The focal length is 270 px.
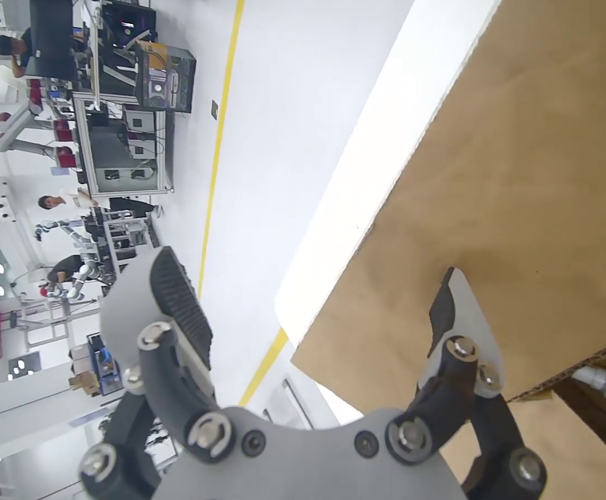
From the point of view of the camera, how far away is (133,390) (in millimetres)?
77

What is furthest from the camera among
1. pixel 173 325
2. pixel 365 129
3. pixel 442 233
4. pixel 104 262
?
pixel 104 262

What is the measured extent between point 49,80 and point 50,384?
5025 mm

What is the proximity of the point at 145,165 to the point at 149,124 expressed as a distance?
1.733 ft

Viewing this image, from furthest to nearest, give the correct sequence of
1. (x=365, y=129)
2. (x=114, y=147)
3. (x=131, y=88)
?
(x=114, y=147), (x=131, y=88), (x=365, y=129)

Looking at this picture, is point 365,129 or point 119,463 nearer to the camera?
point 119,463

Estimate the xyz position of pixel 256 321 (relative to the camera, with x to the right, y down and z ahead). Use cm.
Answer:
(-39.0, 60.1, 222.2)

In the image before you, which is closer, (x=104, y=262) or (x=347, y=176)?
(x=347, y=176)

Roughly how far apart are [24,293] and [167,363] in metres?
6.29

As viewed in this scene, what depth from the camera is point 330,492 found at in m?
0.05

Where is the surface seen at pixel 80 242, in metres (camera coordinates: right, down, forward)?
(-3.625, -0.124, 4.294)

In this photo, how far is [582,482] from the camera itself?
0.404ft

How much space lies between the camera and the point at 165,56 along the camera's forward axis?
2.12m

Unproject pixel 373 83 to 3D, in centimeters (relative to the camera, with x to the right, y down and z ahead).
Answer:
(27.1, -64.2, 101.0)

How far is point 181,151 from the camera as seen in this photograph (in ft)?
9.38

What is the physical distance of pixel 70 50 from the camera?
7.234ft

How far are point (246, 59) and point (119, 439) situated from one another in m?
2.04

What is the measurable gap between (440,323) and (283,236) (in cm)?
160.3

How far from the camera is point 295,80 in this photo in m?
1.35

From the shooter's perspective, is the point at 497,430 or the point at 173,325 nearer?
the point at 497,430

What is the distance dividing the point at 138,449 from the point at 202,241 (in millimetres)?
3032

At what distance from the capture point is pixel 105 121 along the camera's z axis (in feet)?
9.71

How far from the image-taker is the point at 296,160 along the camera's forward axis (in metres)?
1.46
